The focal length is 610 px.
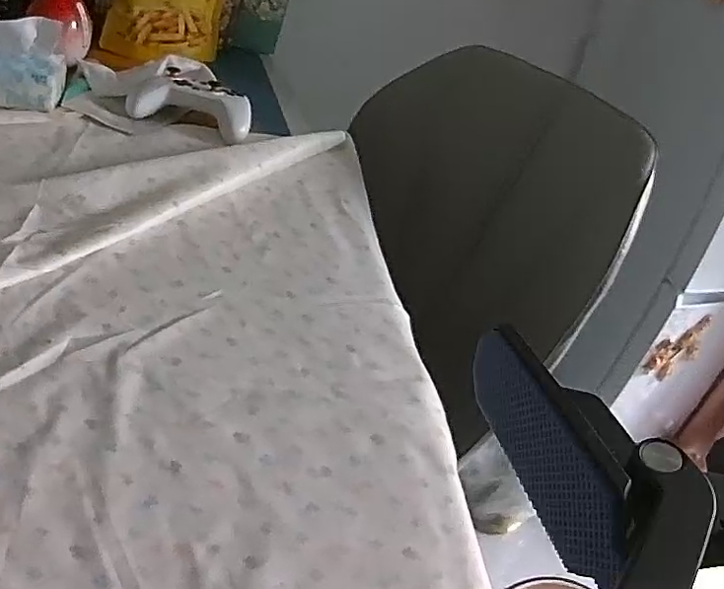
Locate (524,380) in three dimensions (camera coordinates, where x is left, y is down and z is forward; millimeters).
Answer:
(-28, 16, 103)

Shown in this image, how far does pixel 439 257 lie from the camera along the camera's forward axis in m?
0.878

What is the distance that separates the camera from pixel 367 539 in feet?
1.081

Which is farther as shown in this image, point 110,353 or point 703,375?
point 703,375

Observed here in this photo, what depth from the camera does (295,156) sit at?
668 millimetres

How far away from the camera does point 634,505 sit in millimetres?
80

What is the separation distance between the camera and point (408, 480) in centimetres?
37.3

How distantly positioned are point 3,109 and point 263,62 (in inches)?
20.44

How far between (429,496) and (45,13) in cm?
71.8

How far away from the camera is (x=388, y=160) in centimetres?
88.3

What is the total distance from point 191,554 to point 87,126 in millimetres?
499

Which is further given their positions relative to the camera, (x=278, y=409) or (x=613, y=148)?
(x=613, y=148)

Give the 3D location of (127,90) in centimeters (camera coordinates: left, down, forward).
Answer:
(28.0, -24.3, 66.2)

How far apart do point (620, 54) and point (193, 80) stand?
924 millimetres

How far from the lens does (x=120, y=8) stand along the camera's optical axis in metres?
0.789

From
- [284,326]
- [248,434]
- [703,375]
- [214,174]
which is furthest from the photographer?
[703,375]

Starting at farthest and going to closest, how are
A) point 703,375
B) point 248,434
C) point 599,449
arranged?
point 703,375 > point 248,434 > point 599,449

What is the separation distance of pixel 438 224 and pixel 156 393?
58.3cm

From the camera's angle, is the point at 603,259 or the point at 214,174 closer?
the point at 214,174

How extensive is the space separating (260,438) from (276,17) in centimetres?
86.3

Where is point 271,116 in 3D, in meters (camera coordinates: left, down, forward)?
(0.120, -0.239, 0.788)

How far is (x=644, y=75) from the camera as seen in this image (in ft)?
3.577

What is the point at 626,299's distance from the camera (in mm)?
1182
